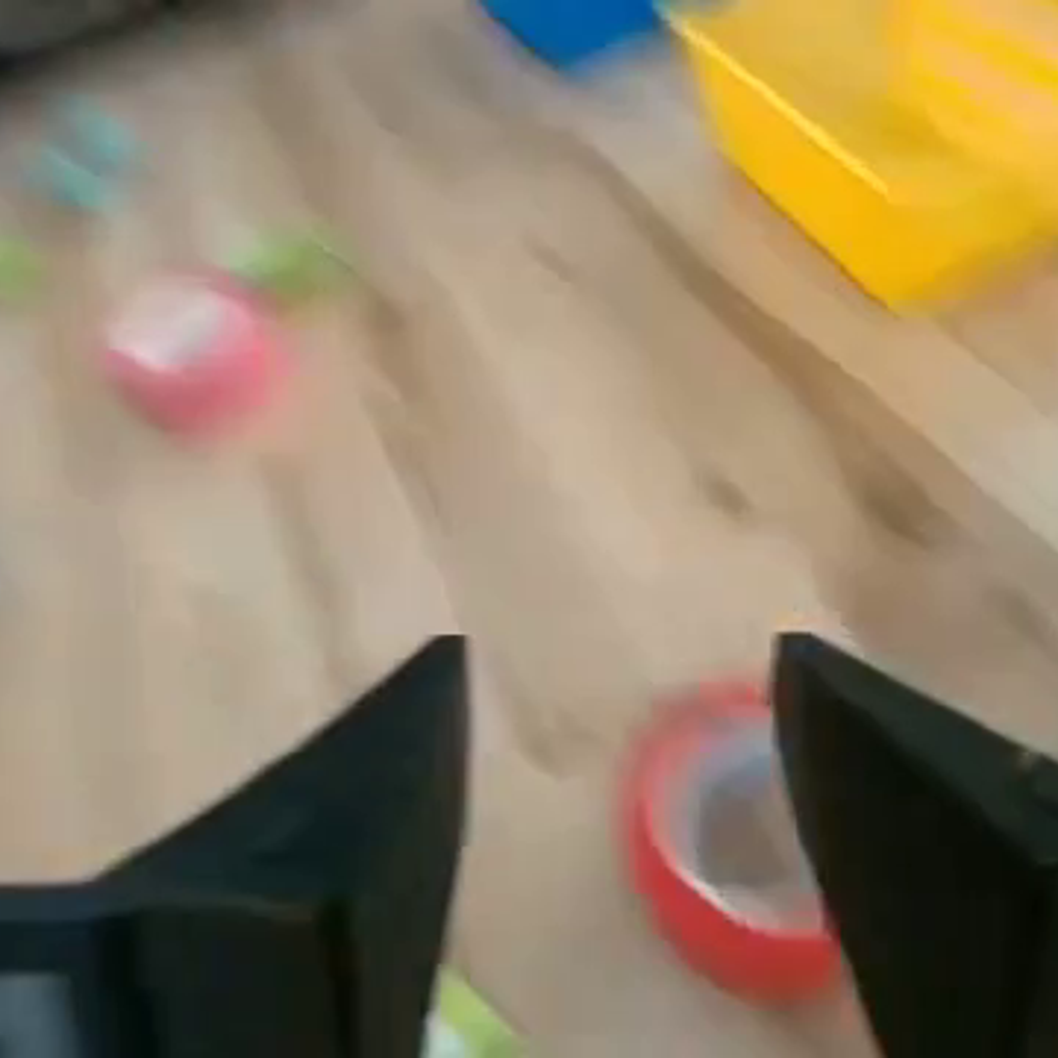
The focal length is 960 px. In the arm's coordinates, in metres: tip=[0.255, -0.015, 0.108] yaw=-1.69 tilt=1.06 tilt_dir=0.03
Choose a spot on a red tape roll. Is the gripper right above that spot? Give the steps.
Red tape roll: at (765, 956)
Where the gripper would land: (747, 961)
Gap right in the image: about 0.004 m
Gap up in the image: about 0.000 m
Image right, in the arm's axes = (cos(yaw), sin(yaw)) = (cos(-1.69), sin(-1.69)) = (-0.119, -0.993)
Image up, in the arm's axes = (-sin(yaw), cos(yaw)) = (0.993, -0.119)
Move = gap right * image right + gap up * image up = 0.004 * (-0.119, -0.993) + 0.000 * (0.993, -0.119) = (0.000, -0.004) m
New position = tip + move = (0.255, -0.015) + (0.000, -0.004) = (0.255, -0.019) m
Distance to move = sqrt(0.000^2 + (-0.004)^2) = 0.004 m
Lined up (within 0.02 m)? 0.004 < 0.02, so yes
